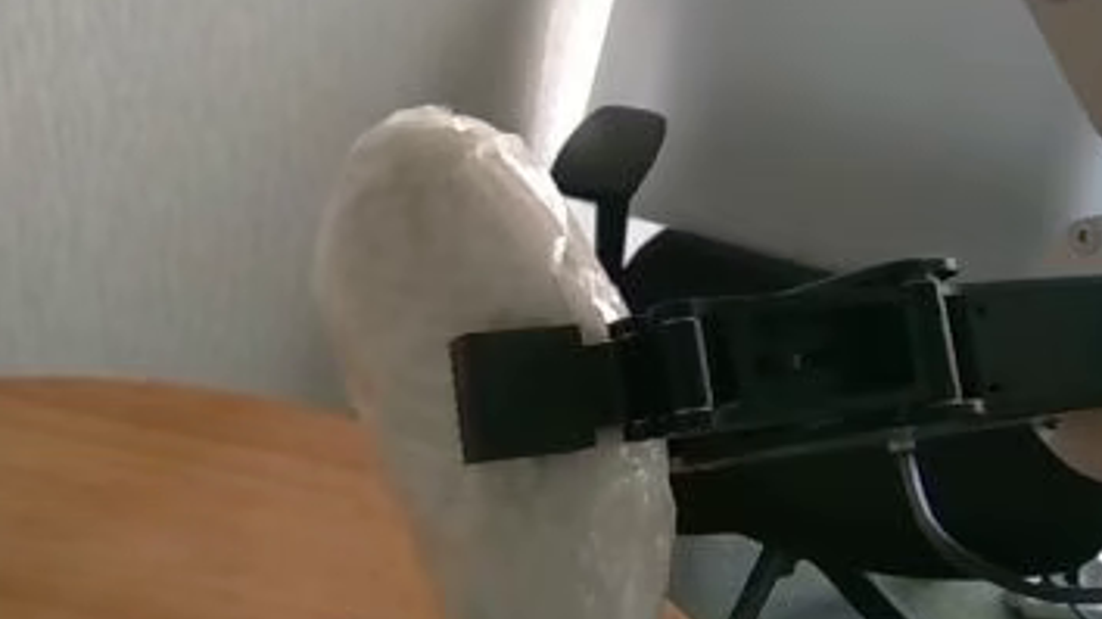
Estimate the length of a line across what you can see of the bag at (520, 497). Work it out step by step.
Actual span ≈ 4.2 cm
Endpoints: (412, 532), (664, 452)
Span in the image = √((664 − 412)² + (532 − 452)²) = 264 px
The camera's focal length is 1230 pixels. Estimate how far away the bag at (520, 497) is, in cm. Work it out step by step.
Depth = focal length × actual span / span in the image = 1230 × 4.2 / 264 = 19.6 cm
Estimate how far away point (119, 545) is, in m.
0.477
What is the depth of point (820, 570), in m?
1.475
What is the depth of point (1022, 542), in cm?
104.9
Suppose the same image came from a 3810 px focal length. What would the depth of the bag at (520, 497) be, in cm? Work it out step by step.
Depth = focal length × actual span / span in the image = 3810 × 4.2 / 264 = 60.6 cm
